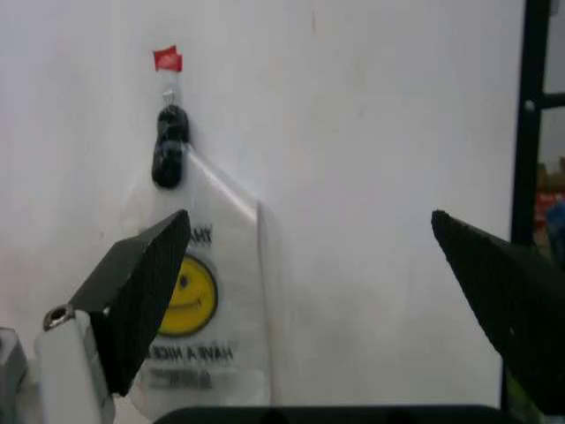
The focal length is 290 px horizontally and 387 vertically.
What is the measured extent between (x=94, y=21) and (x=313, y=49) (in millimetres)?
430

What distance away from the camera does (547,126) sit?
13.81 inches

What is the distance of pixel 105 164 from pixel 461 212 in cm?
64.9

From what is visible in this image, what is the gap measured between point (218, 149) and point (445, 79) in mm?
350

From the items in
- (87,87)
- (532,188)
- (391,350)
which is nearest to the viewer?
(532,188)

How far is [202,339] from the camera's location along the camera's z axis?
0.517 m

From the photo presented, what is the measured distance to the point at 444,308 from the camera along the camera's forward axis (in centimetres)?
42.0

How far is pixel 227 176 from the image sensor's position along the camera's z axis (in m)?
0.498

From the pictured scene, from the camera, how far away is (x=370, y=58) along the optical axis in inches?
15.63

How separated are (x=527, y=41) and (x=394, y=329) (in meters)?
0.332

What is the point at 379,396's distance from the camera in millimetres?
475

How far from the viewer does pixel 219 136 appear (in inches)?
19.44

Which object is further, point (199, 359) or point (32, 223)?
point (32, 223)

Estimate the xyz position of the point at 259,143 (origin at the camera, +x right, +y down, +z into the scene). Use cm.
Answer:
(-3.3, -8.7, 47.2)

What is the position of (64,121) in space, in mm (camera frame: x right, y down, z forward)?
(-462, -150, 613)

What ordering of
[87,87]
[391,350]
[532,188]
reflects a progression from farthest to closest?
1. [87,87]
2. [391,350]
3. [532,188]

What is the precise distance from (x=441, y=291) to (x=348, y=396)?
20.6 centimetres

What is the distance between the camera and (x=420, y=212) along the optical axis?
0.409 meters

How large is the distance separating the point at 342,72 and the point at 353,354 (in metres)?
0.336

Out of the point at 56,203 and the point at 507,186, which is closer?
the point at 507,186

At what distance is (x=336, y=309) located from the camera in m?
0.475

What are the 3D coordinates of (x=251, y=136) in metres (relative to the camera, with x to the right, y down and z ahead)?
(-0.047, -0.096, 0.474)

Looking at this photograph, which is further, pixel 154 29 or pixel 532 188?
pixel 154 29
